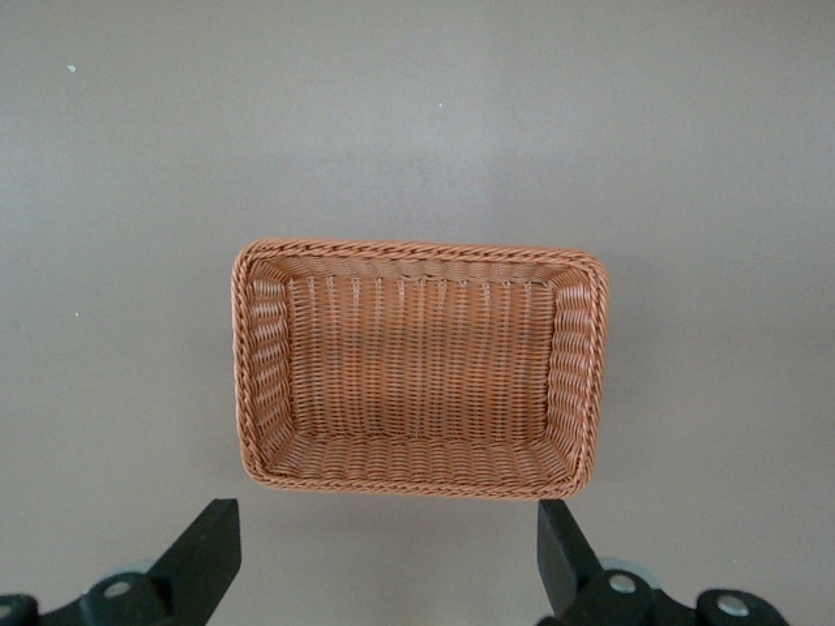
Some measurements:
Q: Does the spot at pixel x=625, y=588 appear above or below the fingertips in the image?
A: below
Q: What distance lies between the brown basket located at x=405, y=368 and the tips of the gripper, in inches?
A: 14.5
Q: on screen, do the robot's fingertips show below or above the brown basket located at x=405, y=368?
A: below
